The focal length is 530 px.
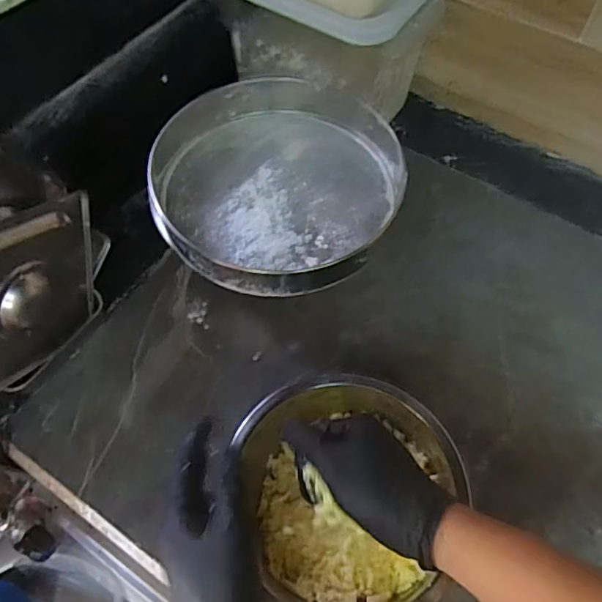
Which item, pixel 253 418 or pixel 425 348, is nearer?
pixel 253 418

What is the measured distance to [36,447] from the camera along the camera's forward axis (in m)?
0.54

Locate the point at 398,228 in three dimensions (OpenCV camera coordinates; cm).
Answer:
(12.5, -9.2, 68.4)

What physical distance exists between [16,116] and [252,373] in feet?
1.17

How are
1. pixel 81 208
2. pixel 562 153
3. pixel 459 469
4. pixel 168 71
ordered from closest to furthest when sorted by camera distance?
pixel 459 469 → pixel 81 208 → pixel 168 71 → pixel 562 153

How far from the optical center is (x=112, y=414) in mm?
565

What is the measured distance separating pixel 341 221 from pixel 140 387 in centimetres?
28.0

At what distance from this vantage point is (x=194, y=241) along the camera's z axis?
0.53 meters

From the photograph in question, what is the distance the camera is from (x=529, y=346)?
61.9 cm

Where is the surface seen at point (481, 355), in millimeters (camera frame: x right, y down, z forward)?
(207, 63, 614)

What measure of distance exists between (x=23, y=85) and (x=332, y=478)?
1.566ft

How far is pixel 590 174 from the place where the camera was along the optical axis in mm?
743

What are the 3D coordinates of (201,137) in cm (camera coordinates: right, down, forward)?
(-11.1, -18.2, 59.5)

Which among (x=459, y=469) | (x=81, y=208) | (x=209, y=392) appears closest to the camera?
(x=459, y=469)

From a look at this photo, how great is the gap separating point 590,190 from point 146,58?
2.005ft

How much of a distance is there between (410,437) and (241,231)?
257 millimetres

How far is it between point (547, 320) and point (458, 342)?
0.11 meters

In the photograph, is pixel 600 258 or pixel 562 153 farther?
pixel 562 153

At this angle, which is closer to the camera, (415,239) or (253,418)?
(253,418)

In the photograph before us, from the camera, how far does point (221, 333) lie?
23.94 inches

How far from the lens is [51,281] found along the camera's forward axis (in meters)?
0.53

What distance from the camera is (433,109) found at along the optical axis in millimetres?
794

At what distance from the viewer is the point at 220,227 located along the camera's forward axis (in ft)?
1.77
